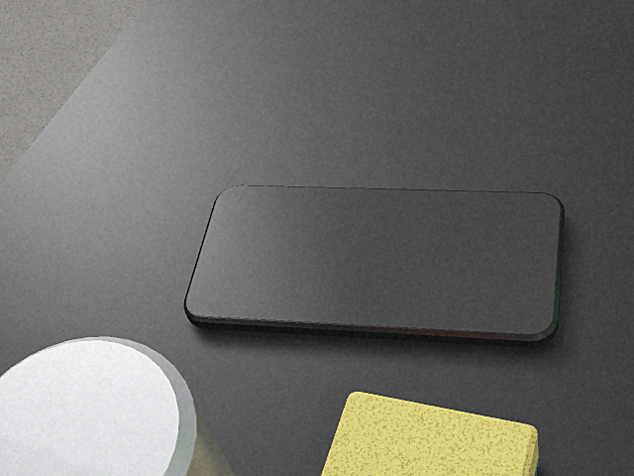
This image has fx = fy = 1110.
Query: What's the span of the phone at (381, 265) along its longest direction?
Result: roughly 15.4cm
